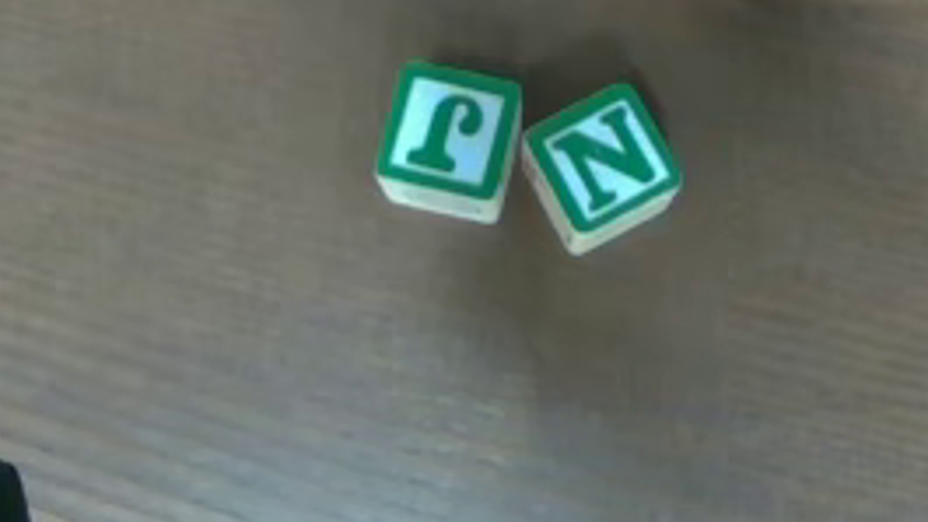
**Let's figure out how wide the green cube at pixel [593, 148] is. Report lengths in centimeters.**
3.3 centimeters

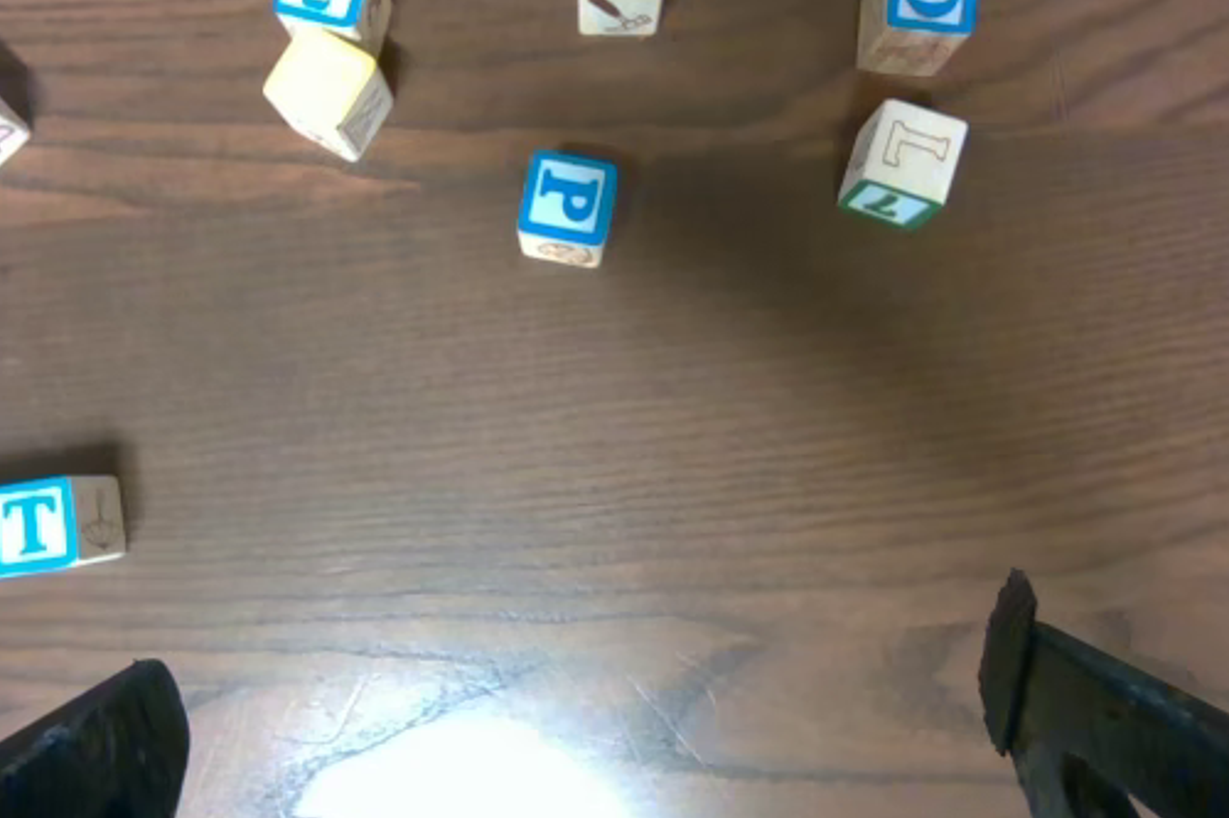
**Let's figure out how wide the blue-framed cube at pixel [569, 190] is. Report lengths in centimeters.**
3.1 centimeters

